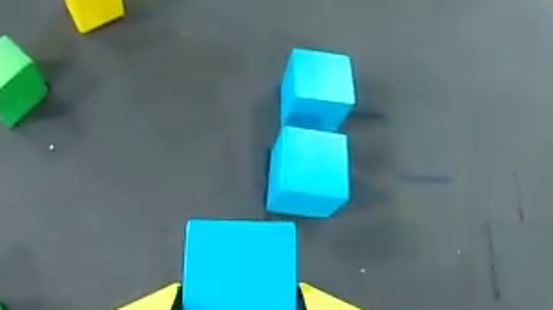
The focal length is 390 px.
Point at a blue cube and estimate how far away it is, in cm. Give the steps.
Pixel: (238, 285)
Edges: (184, 273), (297, 277)
Apparent size = sqrt((297 - 184)**2 + (277 - 273)**2) = 113 px
Real size ~ 3.0 cm
Depth = focal length * real size / apparent size = 390 * 3.0 / 113 = 10.4 cm
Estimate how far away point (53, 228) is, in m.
0.159
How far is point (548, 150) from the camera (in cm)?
22.2
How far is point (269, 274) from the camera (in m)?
0.099
